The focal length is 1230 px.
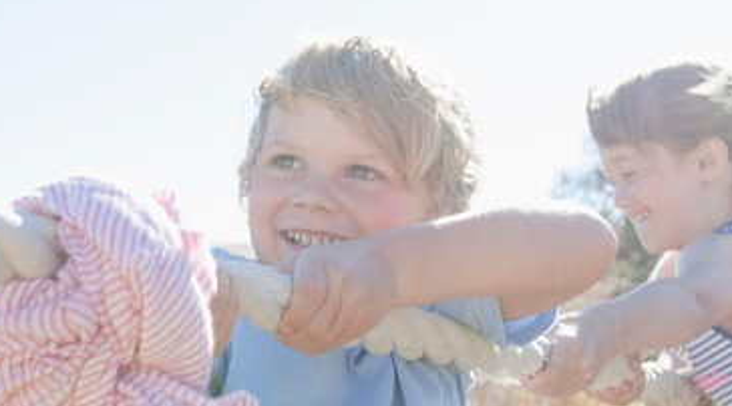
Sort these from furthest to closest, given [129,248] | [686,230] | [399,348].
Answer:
[686,230]
[399,348]
[129,248]

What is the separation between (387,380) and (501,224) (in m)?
0.51

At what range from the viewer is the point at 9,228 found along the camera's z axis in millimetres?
1216

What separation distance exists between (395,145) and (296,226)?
0.23 meters

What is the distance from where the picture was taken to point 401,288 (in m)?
1.68

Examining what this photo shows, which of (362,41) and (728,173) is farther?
(728,173)

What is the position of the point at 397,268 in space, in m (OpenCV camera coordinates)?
(0.04, 0.09, 1.67)

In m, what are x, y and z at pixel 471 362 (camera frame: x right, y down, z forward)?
(0.18, 0.28, 2.15)

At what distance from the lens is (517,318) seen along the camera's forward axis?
2.34 m

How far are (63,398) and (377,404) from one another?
97 cm

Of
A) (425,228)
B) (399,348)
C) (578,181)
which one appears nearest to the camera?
(425,228)

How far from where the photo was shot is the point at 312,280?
1547mm

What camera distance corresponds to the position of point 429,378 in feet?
7.54

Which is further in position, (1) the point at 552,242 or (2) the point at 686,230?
(2) the point at 686,230

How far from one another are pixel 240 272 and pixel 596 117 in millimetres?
1572

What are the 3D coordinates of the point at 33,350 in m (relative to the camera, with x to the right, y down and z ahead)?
(-0.35, 0.15, 1.27)

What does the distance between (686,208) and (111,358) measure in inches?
71.8

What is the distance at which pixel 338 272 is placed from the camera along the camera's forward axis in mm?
1572

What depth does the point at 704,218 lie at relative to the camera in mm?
2789

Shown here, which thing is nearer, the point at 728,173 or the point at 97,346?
the point at 97,346

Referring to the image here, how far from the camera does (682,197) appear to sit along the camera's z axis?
2.79m

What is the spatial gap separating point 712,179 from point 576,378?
0.84m

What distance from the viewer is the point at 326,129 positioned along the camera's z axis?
2117mm
